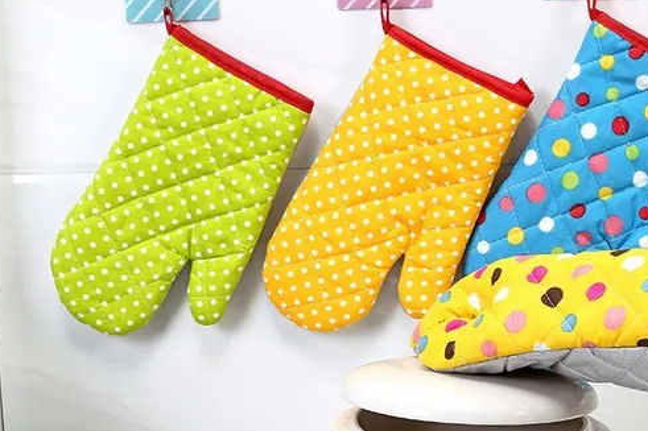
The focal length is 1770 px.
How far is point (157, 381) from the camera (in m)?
1.660
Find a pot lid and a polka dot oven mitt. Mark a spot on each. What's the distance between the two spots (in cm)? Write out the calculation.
Pot lid: pixel (466, 394), depth ≈ 129.1 cm
Polka dot oven mitt: pixel (583, 320), depth ≈ 121.8 cm
Gap in the image plane ≈ 9.5 cm
Depth gap = 129.1 - 121.8 = 7.3 cm
Distance = √(gap in the image plane² + depth gap²) = √(9.5² + 7.3²) = 12.0 cm
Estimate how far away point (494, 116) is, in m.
1.529
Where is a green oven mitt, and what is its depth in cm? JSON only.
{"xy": [178, 189], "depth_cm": 159.2}
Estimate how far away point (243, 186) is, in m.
1.577
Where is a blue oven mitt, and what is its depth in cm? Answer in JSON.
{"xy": [609, 153], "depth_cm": 153.1}
